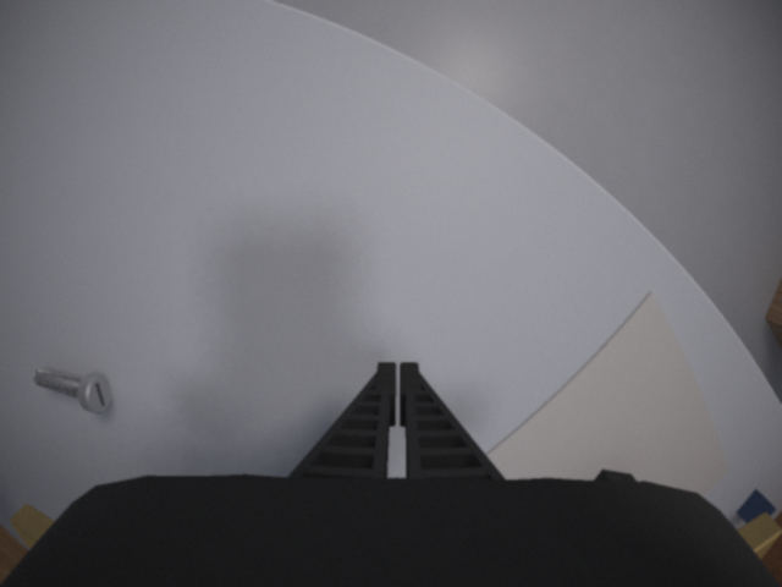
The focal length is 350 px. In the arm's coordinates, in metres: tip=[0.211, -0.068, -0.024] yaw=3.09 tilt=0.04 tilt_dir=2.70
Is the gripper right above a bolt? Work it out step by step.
Bolt: pixel (88, 389)
Where the gripper would land: (394, 330)
Gap right in the image ≈ -0.169 m
Gap up in the image ≈ -0.034 m
Image right, in the arm's axes = (cos(yaw), sin(yaw)) = (cos(3.09), sin(3.09)) = (-0.999, 0.052)
Image up, in the arm's axes = (-sin(yaw), cos(yaw)) = (-0.052, -0.999)
Move = gap right · image right + gap up · image up = -0.169 · (-0.999, 0.052) + (-0.034) · (-0.052, -0.999) = (0.171, 0.025) m
Target = tip + move = (0.211, -0.068) + (0.171, 0.025) = (0.382, -0.043) m
Distance to move = √(0.171² + 0.025²) = 0.173 m
Lined up (within 0.02 m)? 0.173 ≥ 0.02, so no
